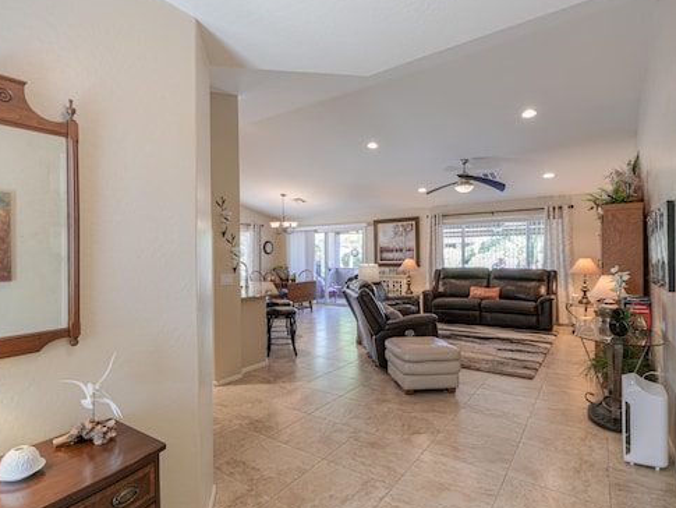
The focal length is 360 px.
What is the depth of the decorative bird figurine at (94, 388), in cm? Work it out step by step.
Edge pixels: (114, 353), (114, 418)
True span: about 24.4 cm
Apparent span = 418 - 353 = 65 px
Depth = focal length * true span / apparent span = 360 * 24.4 / 65 = 135.1 cm
